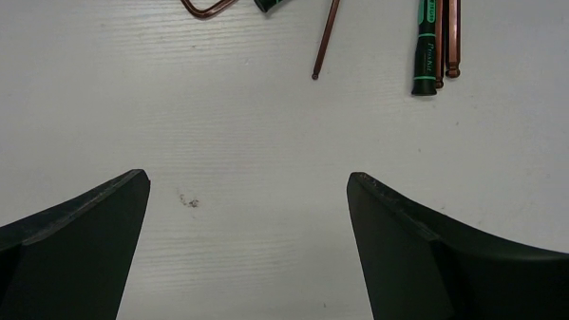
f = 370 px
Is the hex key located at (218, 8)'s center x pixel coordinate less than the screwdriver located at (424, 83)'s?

Yes.

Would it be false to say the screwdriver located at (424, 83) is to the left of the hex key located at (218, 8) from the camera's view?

Yes.

